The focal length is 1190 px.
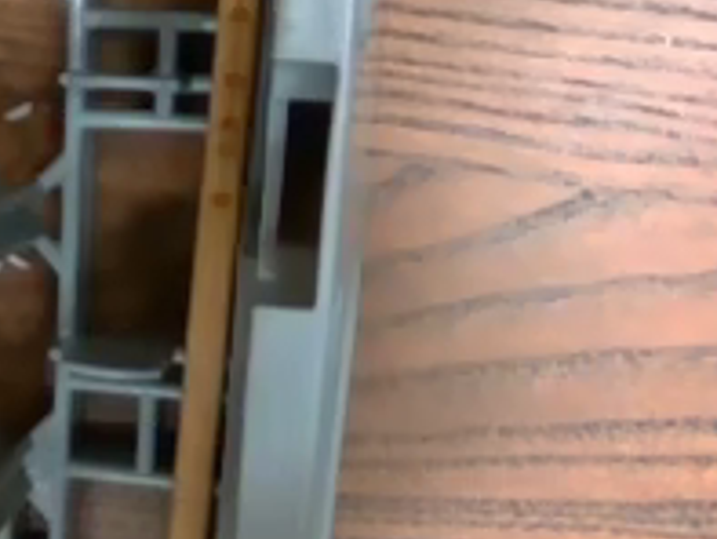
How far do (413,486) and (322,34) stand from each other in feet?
0.459

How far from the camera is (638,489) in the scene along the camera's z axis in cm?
25.9

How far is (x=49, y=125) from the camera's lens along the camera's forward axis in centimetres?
23.5

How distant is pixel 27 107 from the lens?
235 mm

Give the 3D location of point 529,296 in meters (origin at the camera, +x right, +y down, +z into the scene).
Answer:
(0.032, 0.006, 0.253)

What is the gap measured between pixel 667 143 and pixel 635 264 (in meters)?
0.024

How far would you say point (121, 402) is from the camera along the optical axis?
0.779ft

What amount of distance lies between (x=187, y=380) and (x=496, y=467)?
0.071 m

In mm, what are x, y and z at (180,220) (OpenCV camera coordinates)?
(-36, -10, 235)

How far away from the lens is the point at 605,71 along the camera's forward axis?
0.246 metres

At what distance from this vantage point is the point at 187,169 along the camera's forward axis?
0.233 metres

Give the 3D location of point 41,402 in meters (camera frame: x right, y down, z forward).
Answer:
(-0.066, 0.028, 0.240)

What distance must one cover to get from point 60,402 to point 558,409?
0.101 m

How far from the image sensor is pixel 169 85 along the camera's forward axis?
0.743 ft

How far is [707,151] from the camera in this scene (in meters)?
0.249

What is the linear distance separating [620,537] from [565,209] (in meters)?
0.069

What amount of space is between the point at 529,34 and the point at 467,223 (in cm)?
3.8

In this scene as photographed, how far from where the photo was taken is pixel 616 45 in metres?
0.245
